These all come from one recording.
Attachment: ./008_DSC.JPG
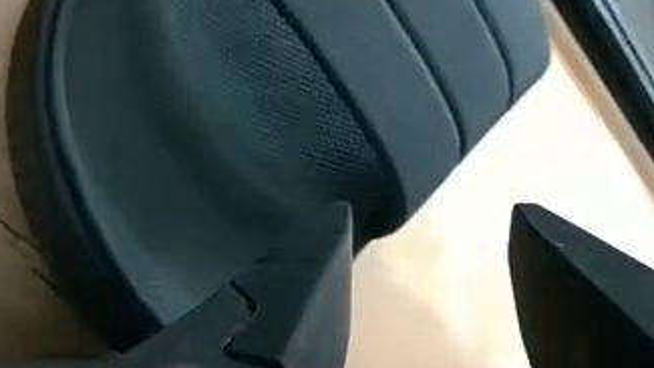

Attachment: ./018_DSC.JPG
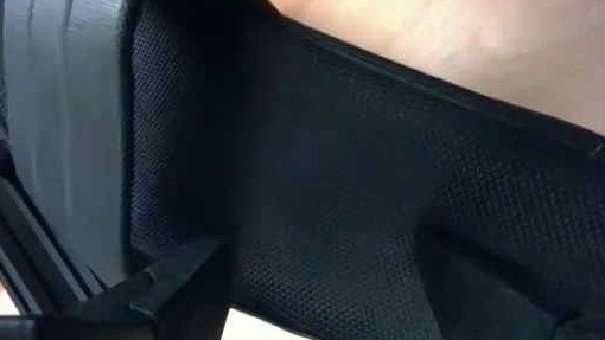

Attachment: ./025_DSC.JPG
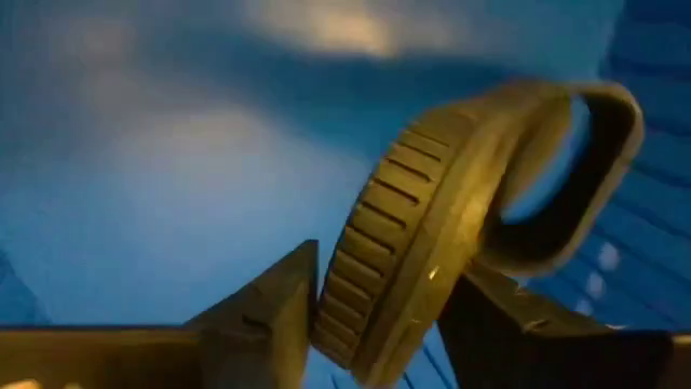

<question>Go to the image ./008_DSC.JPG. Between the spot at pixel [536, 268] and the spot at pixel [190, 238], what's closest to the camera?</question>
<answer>Closer: the spot at pixel [536, 268]</answer>
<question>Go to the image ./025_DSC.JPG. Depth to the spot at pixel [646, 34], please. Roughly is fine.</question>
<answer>Roughly 24 centimetres from the viewpoint.</answer>
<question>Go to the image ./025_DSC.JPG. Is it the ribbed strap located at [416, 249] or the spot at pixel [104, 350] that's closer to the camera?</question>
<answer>That would be the spot at pixel [104, 350].</answer>
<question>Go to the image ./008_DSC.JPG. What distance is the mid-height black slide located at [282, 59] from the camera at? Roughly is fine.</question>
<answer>14 centimetres.</answer>
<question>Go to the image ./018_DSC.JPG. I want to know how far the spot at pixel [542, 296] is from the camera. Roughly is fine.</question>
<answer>It's about 6 centimetres away.</answer>
